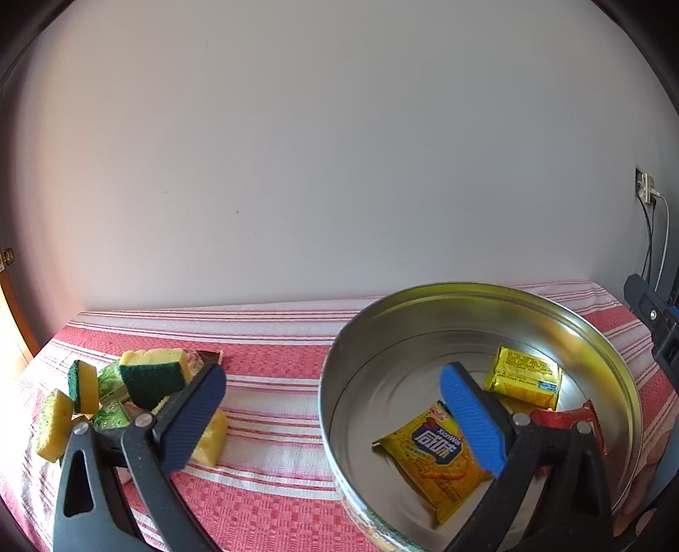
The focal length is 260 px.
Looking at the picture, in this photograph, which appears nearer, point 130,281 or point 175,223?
point 175,223

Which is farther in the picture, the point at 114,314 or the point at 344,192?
the point at 114,314

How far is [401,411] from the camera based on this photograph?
0.637ft

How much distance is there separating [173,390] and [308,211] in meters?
0.26

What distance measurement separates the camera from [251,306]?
37.2 cm

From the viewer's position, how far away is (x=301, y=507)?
12.8cm

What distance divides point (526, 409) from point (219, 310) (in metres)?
0.41

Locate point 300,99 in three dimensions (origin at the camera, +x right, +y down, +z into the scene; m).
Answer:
(-0.039, -0.236, 0.257)

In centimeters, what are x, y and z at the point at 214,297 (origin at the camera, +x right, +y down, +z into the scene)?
(-18.8, 1.2, 38.5)

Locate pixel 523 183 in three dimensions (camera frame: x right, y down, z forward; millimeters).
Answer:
(291, -162, 291)

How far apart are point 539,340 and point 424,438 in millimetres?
191

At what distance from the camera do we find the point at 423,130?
0.888 ft

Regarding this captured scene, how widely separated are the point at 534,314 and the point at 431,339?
0.12 metres

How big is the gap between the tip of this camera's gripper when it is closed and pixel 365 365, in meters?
0.12

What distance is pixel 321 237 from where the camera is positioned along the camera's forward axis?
1.122 ft

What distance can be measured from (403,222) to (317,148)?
5.81 inches

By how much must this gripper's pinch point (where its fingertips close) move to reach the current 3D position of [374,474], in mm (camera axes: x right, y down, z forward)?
(29, 94, 16)

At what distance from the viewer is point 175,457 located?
5.8 centimetres

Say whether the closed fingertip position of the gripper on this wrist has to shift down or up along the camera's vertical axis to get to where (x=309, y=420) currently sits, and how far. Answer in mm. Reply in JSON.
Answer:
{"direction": "down", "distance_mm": 74}

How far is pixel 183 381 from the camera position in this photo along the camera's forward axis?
19.2 cm

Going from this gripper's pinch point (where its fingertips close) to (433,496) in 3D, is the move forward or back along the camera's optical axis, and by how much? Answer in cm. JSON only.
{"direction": "back", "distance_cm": 2.0}

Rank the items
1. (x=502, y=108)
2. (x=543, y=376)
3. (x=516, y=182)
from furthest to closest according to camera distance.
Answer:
(x=516, y=182), (x=502, y=108), (x=543, y=376)

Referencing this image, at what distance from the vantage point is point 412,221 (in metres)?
0.33

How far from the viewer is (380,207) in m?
0.32

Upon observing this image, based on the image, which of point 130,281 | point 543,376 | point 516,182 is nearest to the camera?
point 543,376

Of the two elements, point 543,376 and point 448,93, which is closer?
point 543,376

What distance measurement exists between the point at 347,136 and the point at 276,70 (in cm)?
13.4
